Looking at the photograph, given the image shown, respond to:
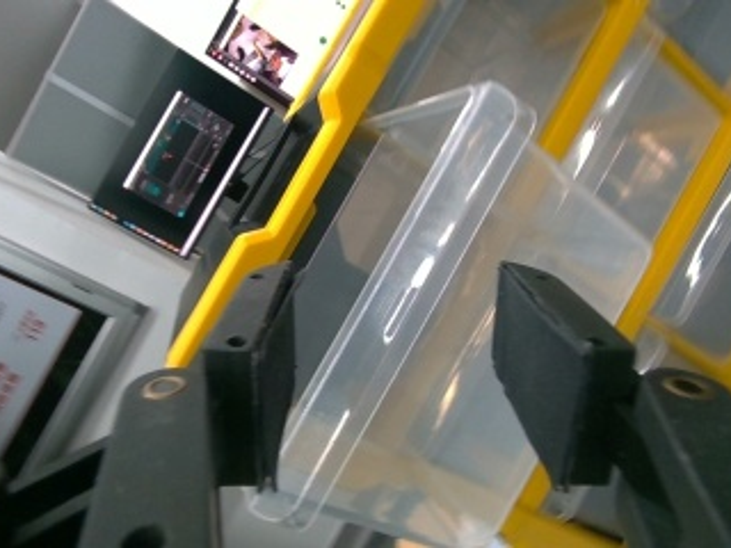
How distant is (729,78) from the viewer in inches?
10.65

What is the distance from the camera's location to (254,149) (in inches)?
66.81

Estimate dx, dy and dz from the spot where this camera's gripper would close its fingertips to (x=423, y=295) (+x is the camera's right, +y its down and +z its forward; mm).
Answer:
(8, -3, 1)

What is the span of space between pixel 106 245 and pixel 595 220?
130.9 centimetres

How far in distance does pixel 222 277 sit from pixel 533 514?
0.202 m

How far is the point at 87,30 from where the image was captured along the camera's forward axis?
180.1 centimetres

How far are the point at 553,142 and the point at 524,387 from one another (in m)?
0.179

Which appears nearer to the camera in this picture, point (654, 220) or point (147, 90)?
point (654, 220)

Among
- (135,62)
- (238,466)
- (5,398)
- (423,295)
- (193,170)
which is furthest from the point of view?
(135,62)

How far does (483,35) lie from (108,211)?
167.3cm

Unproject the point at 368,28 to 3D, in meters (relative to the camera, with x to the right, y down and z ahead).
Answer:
(0.001, -0.098, 0.198)

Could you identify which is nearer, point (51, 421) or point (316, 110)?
point (316, 110)

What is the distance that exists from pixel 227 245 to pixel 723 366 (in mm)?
295

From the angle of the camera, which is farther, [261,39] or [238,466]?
[261,39]

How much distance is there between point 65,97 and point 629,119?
82.01 inches

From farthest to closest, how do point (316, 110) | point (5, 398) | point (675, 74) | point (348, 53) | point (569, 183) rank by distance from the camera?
point (5, 398), point (675, 74), point (316, 110), point (348, 53), point (569, 183)

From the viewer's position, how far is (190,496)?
47mm

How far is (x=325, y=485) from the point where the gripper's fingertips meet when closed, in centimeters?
4.4

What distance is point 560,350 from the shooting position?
0.077m

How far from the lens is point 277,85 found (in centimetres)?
171.9

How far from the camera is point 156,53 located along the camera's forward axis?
1.859 meters

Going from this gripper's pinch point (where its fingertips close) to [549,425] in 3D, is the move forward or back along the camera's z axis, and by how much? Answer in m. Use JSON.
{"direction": "back", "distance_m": 0.033}

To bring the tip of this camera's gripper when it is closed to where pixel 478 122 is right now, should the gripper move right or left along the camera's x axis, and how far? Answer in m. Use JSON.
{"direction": "right", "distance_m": 0.021}

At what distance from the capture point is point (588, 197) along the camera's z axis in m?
0.144

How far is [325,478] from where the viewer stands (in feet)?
0.376

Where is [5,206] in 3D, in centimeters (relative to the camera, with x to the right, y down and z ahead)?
(-86.7, -16.3, 115.3)

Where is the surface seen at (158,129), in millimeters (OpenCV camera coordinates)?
(-695, -488, 1636)
